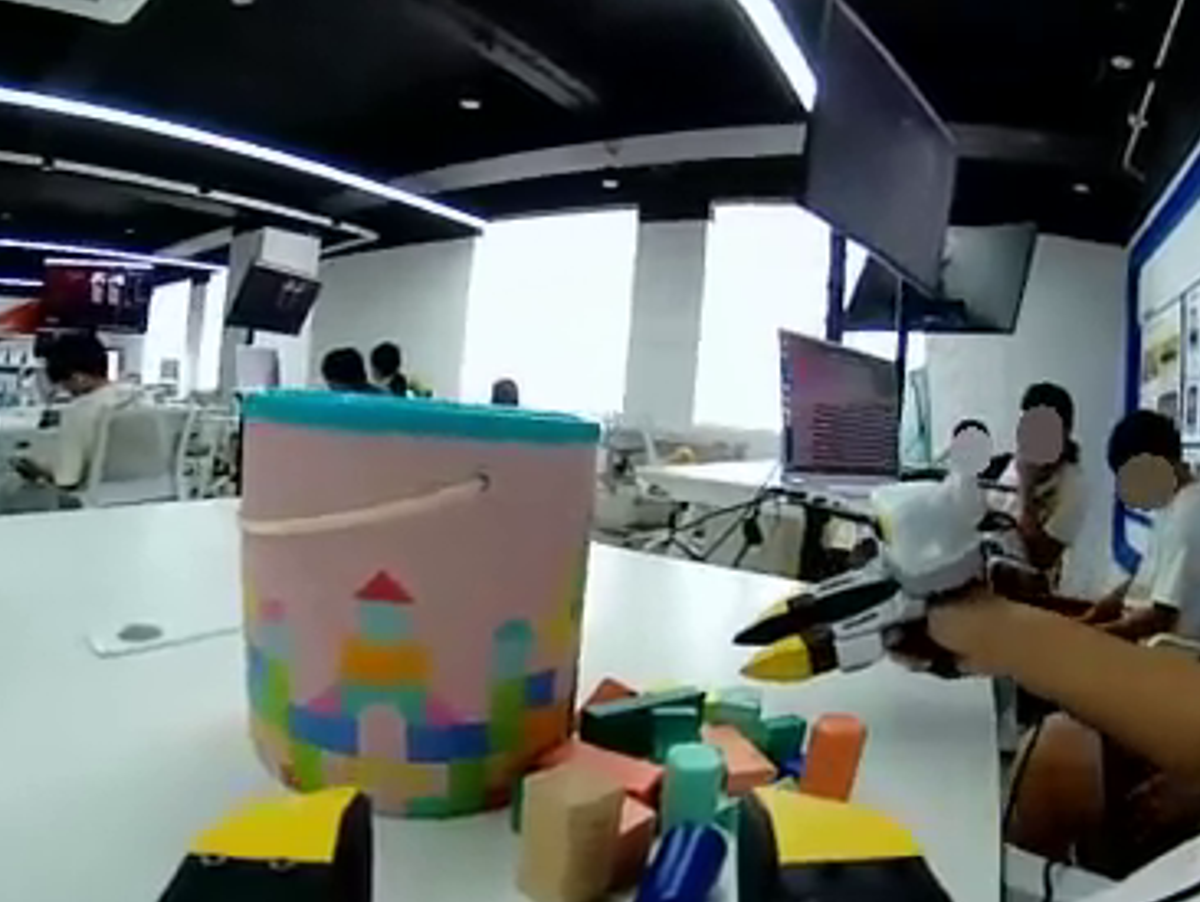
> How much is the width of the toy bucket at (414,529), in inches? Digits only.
6.7
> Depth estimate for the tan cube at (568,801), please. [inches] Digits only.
9.6
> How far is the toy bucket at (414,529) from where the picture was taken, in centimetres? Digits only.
29.4
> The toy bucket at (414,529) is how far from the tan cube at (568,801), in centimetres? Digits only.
13.0
